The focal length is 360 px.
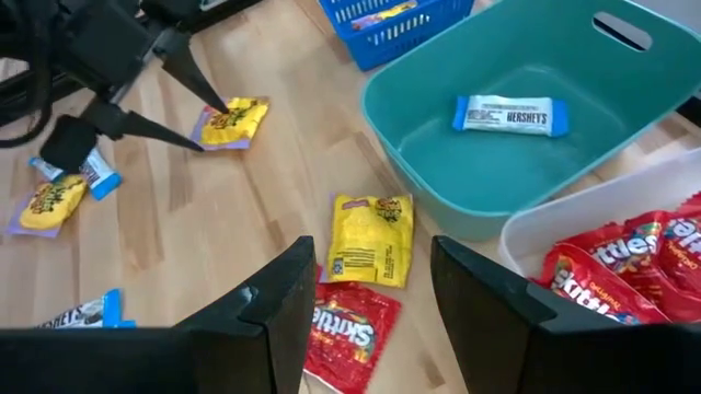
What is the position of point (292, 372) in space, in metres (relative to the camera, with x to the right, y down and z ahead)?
(-0.012, 0.038, 0.076)

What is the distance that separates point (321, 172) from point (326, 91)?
104 mm

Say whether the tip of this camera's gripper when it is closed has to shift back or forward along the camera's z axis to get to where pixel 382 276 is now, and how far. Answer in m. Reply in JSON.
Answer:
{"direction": "forward", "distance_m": 0.152}

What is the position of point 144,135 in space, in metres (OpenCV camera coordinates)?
(-0.174, -0.051, 0.302)

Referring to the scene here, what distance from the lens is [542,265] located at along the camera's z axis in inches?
9.66

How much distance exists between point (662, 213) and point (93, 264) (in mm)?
462

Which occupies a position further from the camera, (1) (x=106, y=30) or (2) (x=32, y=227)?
(2) (x=32, y=227)

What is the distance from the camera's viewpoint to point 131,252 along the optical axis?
338 millimetres

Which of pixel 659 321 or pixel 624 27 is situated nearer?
pixel 659 321

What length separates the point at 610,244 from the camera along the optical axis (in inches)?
8.96

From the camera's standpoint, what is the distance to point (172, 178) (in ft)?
1.224

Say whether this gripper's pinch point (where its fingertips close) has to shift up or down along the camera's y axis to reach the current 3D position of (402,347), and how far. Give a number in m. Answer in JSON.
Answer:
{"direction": "down", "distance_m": 0.087}

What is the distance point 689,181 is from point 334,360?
10.42 inches

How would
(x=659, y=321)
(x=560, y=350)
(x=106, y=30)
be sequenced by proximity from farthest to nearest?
1. (x=106, y=30)
2. (x=659, y=321)
3. (x=560, y=350)

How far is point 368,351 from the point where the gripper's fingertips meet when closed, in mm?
164

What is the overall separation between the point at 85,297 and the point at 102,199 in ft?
0.354

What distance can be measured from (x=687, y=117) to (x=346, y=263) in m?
0.294

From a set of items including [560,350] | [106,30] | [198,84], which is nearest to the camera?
[560,350]

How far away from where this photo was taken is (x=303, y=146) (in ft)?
1.167

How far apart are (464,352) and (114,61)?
0.916 ft

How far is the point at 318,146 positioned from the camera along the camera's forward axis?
352 mm

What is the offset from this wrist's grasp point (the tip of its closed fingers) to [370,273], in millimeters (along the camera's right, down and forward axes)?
(6, 39, 155)

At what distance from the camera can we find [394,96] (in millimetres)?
289

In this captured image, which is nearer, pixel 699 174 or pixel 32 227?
pixel 699 174

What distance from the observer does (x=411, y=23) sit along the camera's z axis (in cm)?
35.2

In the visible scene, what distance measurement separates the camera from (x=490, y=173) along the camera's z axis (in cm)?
29.5

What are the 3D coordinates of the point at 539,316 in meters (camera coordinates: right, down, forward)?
(0.033, 0.021, 0.062)
